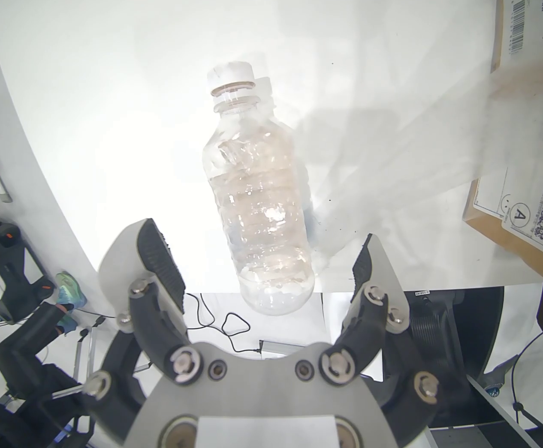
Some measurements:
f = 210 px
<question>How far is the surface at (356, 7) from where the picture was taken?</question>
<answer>The camera is 12.9 centimeters from the surface at (356, 7).</answer>
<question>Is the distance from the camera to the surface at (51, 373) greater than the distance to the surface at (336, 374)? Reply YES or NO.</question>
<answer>YES</answer>
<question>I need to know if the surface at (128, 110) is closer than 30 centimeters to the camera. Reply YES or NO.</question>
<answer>YES</answer>
